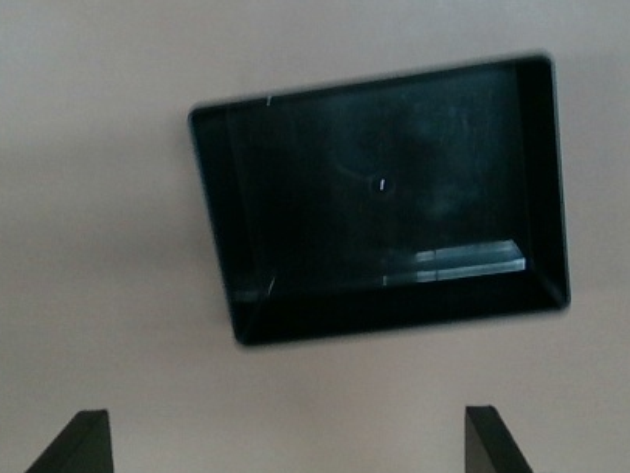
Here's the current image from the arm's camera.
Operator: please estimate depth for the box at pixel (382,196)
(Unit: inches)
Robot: Roughly 25.4 in.
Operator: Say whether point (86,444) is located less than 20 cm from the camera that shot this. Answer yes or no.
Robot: Yes.
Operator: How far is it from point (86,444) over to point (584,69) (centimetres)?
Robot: Roughly 58.7 cm.
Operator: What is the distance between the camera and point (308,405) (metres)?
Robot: Roughly 0.735 m.
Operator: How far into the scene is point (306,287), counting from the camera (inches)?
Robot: Roughly 27.0 in.
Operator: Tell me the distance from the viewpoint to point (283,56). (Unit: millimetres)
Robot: Roughly 610 mm.
